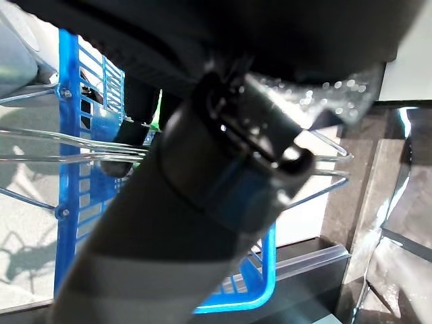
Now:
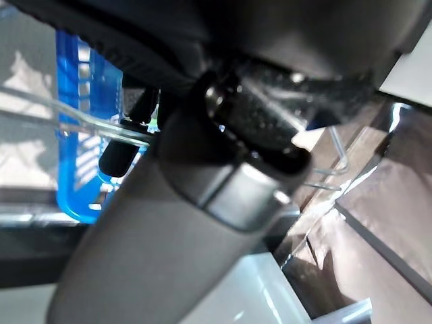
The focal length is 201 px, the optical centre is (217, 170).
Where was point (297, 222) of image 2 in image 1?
[349, 265]
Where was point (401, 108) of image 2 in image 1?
[408, 110]
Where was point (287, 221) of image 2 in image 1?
[337, 266]
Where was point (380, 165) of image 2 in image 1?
[412, 173]
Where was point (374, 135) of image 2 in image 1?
[393, 145]
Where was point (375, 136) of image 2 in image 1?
[394, 146]
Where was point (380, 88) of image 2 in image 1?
[379, 100]
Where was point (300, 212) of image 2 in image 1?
[348, 253]
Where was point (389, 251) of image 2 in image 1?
out of view
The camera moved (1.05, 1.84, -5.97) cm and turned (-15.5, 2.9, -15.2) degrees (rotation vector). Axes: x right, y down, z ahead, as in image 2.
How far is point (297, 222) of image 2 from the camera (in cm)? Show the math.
Same point in image 1: (349, 265)
Lens distortion: small
Corrected for the turn = (349, 265) rotated by (15.5, -2.9, 15.2) degrees = (304, 229)
Shift in x = 304 − 297 = 7 px, too small to triangulate
Depth by eye ≈ 97.9 cm
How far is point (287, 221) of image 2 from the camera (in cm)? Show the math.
Same point in image 1: (337, 266)
Lens distortion: small
Corrected for the turn = (337, 266) rotated by (15.5, -2.9, 15.2) degrees = (294, 227)
Shift in x = 294 − 287 = 7 px, too small to triangulate
Depth by eye ≈ 93.7 cm
